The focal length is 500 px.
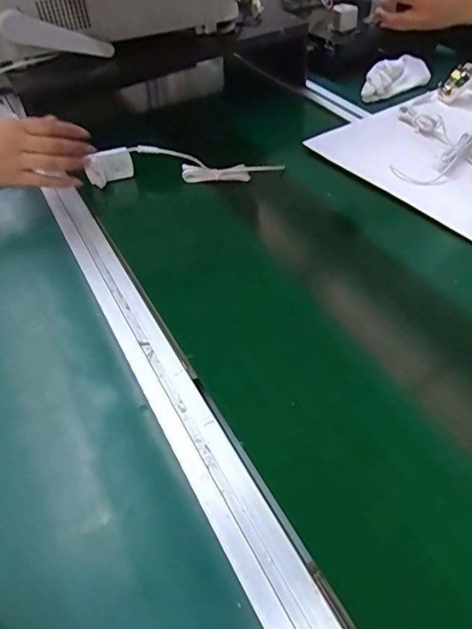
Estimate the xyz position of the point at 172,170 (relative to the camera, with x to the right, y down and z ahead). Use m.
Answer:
(-0.088, -0.201, 0.695)

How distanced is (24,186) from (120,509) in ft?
1.45

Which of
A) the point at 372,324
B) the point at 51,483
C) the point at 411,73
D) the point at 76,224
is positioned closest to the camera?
the point at 51,483

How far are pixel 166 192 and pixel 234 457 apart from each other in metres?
0.47

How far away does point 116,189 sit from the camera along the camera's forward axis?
2.253 feet

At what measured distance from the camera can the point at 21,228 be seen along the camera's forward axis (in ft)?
2.18

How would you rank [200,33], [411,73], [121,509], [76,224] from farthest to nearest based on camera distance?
[411,73]
[200,33]
[76,224]
[121,509]

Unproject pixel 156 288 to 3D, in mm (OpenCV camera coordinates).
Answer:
(-148, -49, 933)

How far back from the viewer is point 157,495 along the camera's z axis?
0.34 m

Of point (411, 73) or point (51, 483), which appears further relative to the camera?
point (411, 73)

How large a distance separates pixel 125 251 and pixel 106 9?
0.34 metres

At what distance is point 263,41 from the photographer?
802mm

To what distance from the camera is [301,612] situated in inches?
11.79

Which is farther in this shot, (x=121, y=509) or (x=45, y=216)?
(x=45, y=216)

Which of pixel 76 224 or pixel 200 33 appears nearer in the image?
pixel 76 224

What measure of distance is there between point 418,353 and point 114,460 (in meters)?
0.72

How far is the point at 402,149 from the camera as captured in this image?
0.69 meters

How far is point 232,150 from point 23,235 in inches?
16.25

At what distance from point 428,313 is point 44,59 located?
763mm

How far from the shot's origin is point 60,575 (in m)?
0.35

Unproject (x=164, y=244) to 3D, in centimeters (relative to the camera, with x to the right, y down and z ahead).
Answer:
(-12.1, -11.8, 83.9)

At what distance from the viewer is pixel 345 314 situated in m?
1.02

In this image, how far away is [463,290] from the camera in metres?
0.89
